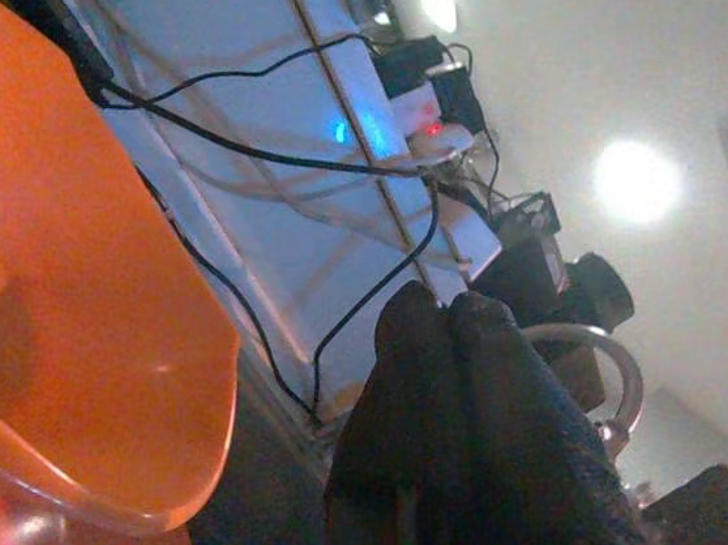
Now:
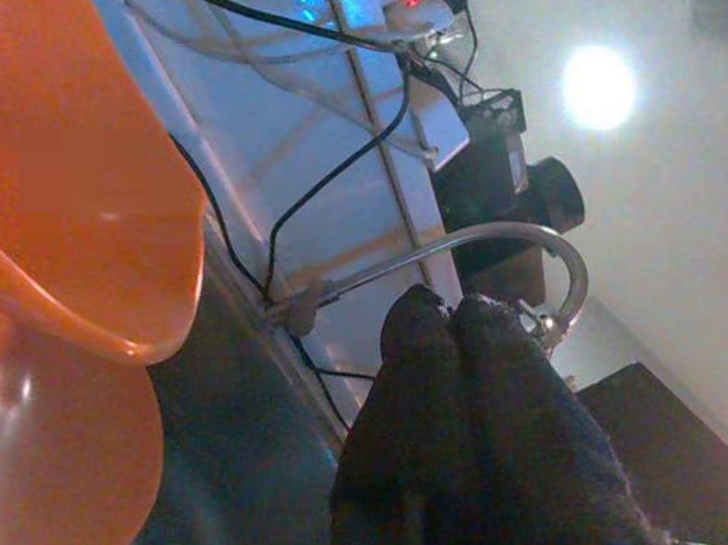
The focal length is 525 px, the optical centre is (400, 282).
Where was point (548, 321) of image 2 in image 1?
[605, 429]
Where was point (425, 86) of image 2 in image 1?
[453, 202]
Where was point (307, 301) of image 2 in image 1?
hidden
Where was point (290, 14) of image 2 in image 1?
[321, 156]
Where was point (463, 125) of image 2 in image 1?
[494, 235]
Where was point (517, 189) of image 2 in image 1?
[558, 288]
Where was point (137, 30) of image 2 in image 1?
[188, 184]
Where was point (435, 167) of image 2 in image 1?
[471, 277]
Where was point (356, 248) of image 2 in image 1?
hidden
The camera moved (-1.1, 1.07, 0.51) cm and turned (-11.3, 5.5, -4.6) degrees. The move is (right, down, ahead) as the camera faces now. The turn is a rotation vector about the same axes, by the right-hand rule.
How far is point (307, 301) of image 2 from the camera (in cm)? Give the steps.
In image 1: hidden, so can't triangulate
Estimated depth ≈ 55.5 cm
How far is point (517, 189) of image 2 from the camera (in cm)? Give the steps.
In image 1: (558, 288)
Lens distortion: small
Corrected for the turn = (558, 288) rotated by (11.3, -5.5, 4.6) degrees = (509, 195)
Shift in x = 509 - 517 = -8 px, too small to triangulate
Estimated depth ≈ 77.4 cm
